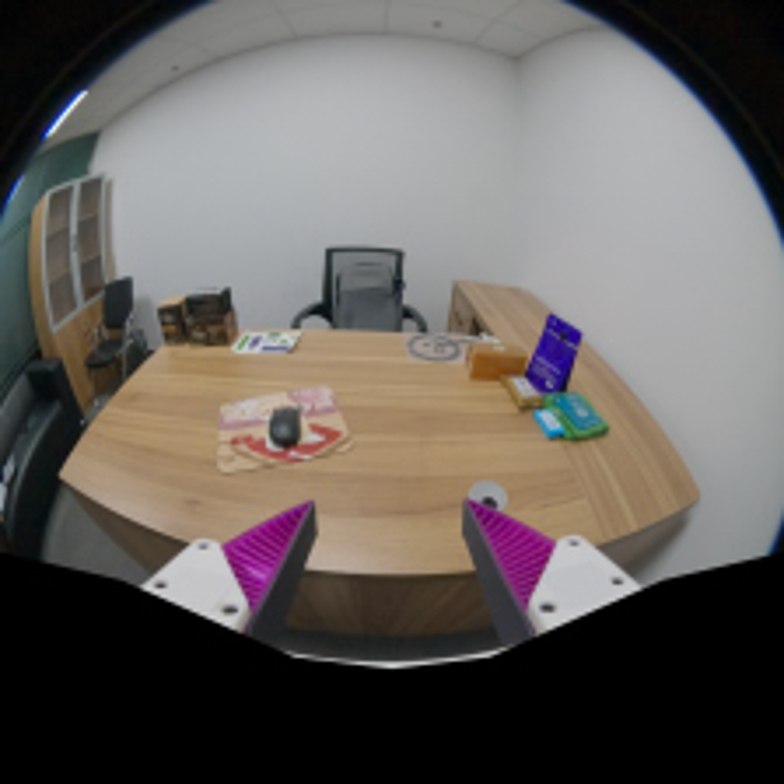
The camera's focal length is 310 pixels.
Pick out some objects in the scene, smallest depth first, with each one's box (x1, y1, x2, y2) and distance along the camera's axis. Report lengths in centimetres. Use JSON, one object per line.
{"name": "black computer mouse", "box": [270, 406, 301, 448], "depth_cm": 53.0}
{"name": "green packet", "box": [542, 392, 609, 441], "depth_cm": 61.0}
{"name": "cardboard box", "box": [466, 343, 528, 382], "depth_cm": 74.8}
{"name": "cardboard box", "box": [158, 298, 189, 343], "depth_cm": 76.0}
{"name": "cardboard box", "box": [186, 308, 238, 346], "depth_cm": 80.0}
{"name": "white paper booklet", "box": [231, 332, 301, 354], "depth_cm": 87.1}
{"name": "black chair", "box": [290, 248, 427, 332], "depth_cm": 144.9}

